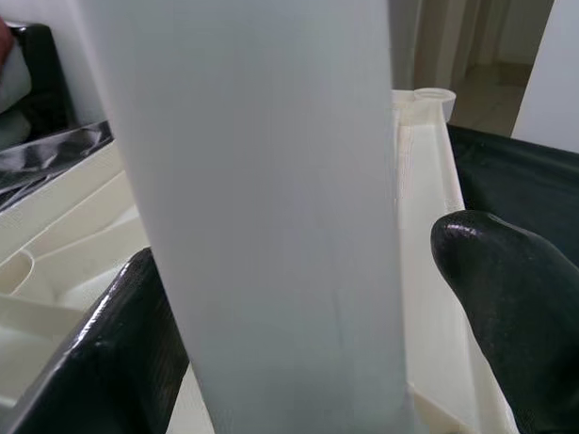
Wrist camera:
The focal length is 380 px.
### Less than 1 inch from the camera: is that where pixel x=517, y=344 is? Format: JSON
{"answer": false}

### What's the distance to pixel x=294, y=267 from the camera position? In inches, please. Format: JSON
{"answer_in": 2.3}

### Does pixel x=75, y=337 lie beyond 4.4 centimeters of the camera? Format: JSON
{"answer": true}

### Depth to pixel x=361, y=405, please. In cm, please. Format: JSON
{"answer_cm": 7.0}

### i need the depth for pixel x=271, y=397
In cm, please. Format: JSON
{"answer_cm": 6.6}

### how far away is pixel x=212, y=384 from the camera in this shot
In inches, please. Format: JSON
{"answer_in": 2.6}

